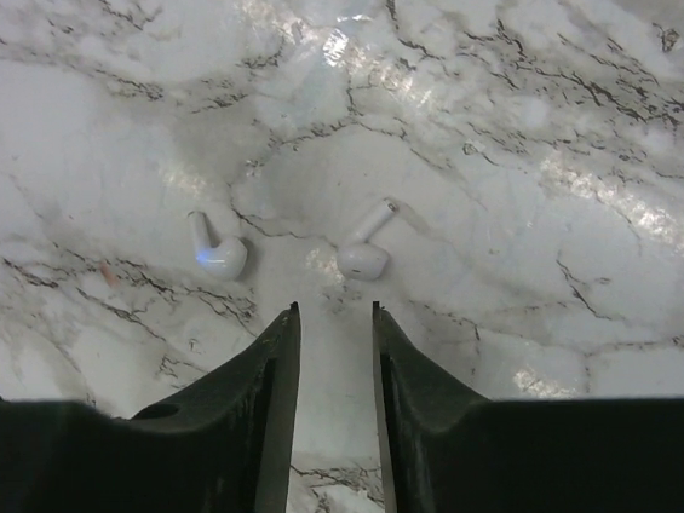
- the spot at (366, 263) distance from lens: 17.4 cm
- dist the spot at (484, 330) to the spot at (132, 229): 15.1 cm
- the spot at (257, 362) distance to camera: 10.2 cm
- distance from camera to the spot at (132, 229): 20.5 cm
